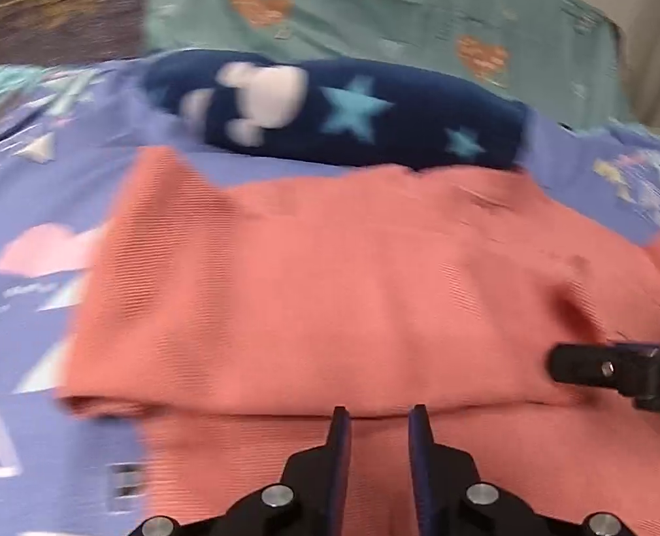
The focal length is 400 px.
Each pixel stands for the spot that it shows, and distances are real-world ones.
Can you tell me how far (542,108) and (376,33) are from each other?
50.8 centimetres

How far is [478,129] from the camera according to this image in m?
0.282

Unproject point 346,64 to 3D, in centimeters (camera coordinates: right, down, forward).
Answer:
(0.9, -17.9, 32.2)

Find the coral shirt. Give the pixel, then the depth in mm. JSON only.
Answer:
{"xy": [387, 297], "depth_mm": 195}

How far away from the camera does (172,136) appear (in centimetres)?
39.1

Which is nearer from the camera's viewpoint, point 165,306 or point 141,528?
point 141,528

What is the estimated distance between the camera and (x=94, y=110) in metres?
0.409

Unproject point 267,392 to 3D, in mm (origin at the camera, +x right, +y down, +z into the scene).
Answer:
(-24, 45, 144)

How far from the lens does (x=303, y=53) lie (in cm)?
84.0

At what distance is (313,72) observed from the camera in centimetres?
32.0

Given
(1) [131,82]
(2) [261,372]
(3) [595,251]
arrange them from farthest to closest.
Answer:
(1) [131,82], (3) [595,251], (2) [261,372]

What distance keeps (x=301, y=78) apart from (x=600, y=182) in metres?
0.603

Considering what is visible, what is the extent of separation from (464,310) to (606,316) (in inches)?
4.74

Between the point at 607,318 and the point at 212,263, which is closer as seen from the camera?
the point at 212,263

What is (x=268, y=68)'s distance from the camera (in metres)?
0.332

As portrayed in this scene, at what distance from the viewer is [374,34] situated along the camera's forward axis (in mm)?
861

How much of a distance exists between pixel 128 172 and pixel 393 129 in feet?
0.683

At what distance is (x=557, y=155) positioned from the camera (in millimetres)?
646
